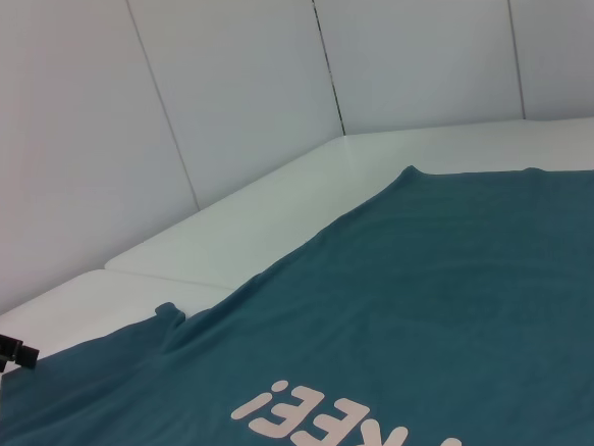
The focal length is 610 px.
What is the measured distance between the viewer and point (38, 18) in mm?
869

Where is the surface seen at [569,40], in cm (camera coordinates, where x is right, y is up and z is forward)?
(39.3, 26.3, 89.3)

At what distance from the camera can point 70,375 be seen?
0.604 meters

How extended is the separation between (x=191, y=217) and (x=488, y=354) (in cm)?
68.1

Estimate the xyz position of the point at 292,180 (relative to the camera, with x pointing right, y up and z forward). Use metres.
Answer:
(-0.007, 0.075, 1.083)

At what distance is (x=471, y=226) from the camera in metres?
0.678

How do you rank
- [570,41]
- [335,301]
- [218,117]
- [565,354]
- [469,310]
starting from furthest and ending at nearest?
[218,117]
[570,41]
[335,301]
[469,310]
[565,354]

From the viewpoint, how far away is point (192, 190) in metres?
1.063

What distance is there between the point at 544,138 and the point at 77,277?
71.1cm

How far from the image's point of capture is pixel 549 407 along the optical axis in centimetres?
37.8

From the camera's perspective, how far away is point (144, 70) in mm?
983

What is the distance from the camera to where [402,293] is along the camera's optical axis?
1.886ft

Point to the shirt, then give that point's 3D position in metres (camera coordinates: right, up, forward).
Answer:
[470,318], at (0.141, -0.078, 0.500)

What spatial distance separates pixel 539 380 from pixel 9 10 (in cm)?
79.5

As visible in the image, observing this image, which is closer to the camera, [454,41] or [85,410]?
[85,410]

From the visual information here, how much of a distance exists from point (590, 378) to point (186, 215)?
772 mm

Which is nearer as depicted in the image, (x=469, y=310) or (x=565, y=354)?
(x=565, y=354)

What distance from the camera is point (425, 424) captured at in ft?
1.297
